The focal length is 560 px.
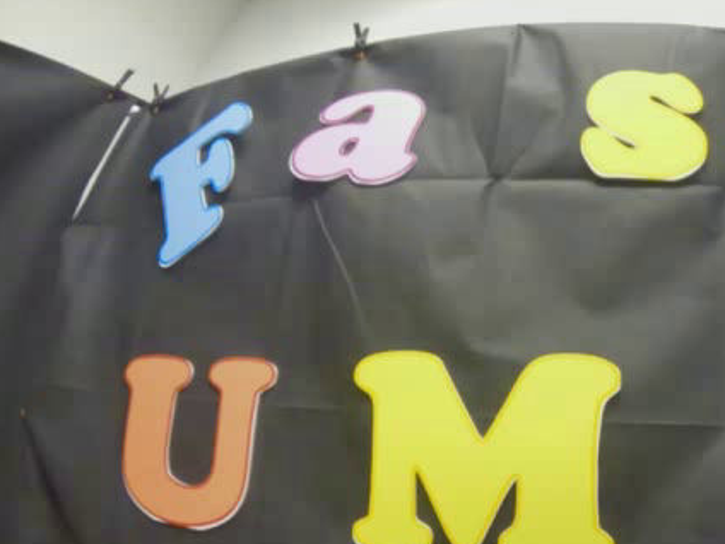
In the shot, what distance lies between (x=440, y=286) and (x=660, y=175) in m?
0.366

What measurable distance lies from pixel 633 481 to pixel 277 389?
0.511m

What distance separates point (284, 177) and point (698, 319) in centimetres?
73.0

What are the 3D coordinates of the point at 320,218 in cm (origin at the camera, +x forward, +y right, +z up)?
(89.6, -7.2, 10.1)

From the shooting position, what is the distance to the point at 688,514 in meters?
0.481

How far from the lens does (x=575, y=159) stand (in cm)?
77.4

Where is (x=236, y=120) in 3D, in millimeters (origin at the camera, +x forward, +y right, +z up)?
(1131, -296, 381)

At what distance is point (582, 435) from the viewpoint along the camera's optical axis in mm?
581

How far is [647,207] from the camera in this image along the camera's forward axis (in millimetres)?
688

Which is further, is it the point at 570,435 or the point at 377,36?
the point at 377,36

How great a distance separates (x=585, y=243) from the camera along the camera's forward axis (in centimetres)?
70.4

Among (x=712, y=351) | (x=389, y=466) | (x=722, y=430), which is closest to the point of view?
(x=722, y=430)

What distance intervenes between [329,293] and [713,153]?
0.615 m

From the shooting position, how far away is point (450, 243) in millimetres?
787

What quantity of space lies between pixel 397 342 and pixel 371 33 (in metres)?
0.820

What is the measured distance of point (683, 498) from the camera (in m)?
0.493

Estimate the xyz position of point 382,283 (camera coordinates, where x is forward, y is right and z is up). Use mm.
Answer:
(791, 29, -18)

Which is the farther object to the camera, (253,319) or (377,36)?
(377,36)

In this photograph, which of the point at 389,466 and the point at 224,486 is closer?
the point at 389,466

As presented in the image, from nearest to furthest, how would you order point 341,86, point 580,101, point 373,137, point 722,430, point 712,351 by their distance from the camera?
1. point 722,430
2. point 712,351
3. point 580,101
4. point 373,137
5. point 341,86

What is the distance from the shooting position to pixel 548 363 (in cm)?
64.0

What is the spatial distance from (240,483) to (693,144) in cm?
87.1

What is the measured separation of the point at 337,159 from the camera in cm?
94.2
